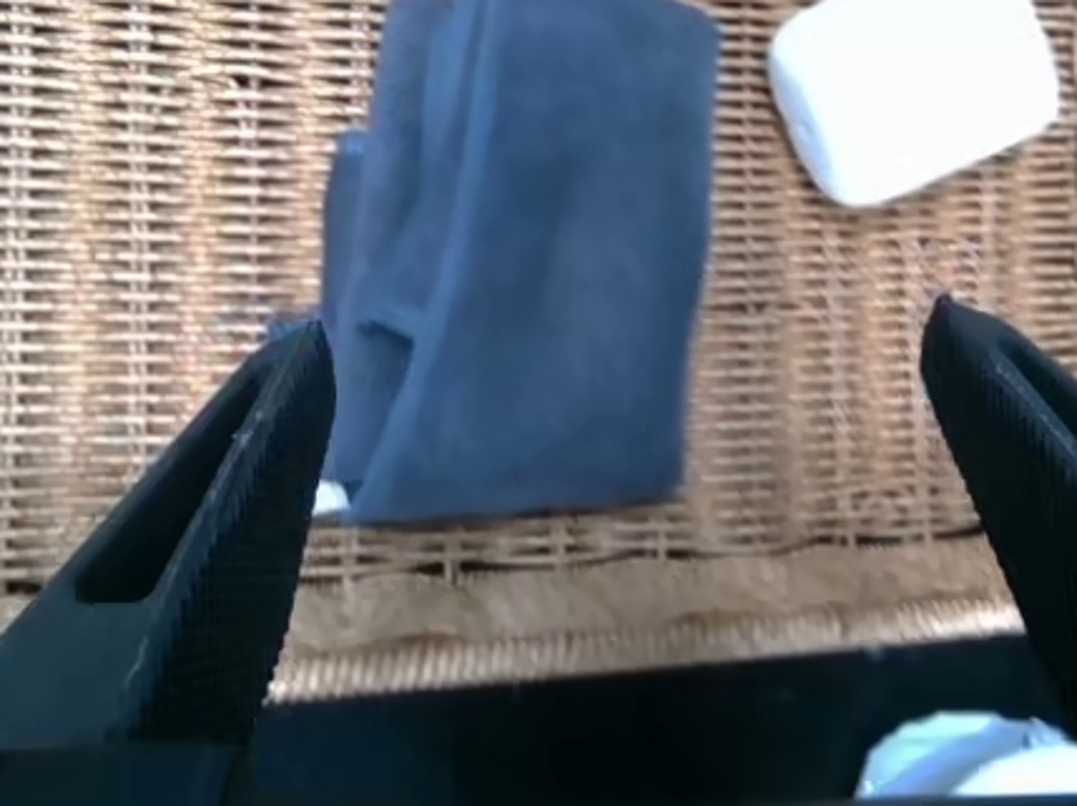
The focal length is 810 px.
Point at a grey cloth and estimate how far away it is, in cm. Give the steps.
Location: (518, 292)
Edges: (357, 219), (704, 259)
Size in the image = sqrt((704 - 357)^2 + (259 - 219)^2) = 349 px
True size ≈ 8.8 cm
Distance from the camera = focal length * true size / size in the image = 810 * 8.8 / 349 = 20.4 cm
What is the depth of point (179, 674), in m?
0.072
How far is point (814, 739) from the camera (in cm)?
25.4
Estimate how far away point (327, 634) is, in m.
0.178
